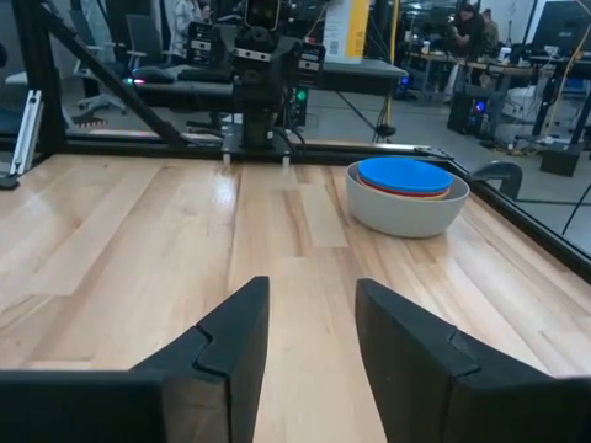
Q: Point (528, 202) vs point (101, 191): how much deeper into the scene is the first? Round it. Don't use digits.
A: Two hundred fifty-five centimetres
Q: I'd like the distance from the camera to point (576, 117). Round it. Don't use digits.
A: Four hundred thirty-three centimetres
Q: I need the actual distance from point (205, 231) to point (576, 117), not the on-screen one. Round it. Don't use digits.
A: Five hundred six centimetres
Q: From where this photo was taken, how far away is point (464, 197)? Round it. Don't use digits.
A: Forty-nine centimetres
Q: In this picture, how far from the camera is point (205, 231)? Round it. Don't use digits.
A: Forty-eight centimetres
